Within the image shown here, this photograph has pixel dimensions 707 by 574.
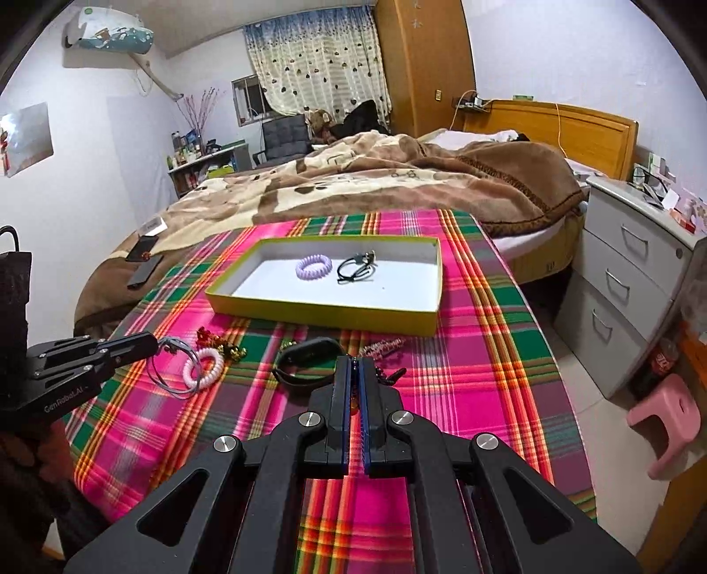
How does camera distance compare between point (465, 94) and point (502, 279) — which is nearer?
point (502, 279)

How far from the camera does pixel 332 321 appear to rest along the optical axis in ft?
0.905

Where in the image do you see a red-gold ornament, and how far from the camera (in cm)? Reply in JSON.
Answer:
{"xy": [219, 342], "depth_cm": 27.2}

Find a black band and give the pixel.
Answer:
(305, 360)

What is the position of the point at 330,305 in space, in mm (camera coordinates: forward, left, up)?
(262, 21, -9)

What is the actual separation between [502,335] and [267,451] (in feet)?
0.813

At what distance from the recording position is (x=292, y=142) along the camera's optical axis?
2.288 meters

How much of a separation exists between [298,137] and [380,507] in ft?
9.052

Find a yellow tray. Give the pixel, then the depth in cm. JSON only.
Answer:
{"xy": [327, 315], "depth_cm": 27.2}

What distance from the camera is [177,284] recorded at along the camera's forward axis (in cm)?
41.6

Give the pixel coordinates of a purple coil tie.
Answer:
[313, 266]

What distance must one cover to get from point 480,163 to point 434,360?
0.937 m

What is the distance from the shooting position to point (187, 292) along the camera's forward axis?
0.388m

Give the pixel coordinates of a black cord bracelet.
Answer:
[356, 268]

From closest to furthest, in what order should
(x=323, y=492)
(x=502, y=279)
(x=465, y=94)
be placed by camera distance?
(x=323, y=492) → (x=502, y=279) → (x=465, y=94)

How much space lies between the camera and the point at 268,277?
38.4 cm

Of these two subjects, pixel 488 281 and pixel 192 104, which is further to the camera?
pixel 192 104

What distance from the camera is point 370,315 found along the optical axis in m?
0.256

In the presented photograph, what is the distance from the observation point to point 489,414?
0.180 m

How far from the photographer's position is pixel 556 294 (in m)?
0.782

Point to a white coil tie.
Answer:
(206, 369)

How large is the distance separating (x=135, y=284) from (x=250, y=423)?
65.7cm

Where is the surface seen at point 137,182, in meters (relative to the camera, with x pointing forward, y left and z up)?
(1.551, 1.747, 0.929)
